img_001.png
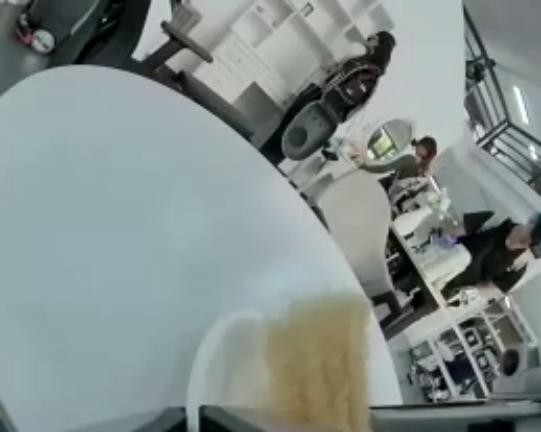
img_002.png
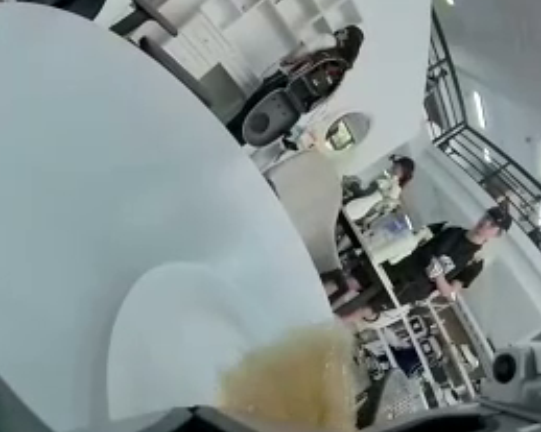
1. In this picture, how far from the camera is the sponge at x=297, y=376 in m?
0.12
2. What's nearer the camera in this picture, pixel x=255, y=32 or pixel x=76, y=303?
pixel x=76, y=303
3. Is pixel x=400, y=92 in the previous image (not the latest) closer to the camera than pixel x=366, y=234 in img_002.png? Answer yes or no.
no
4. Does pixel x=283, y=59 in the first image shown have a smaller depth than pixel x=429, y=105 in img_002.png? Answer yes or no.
yes
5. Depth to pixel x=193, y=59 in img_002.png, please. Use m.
2.41
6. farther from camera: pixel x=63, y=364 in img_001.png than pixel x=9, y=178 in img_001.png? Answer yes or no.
no
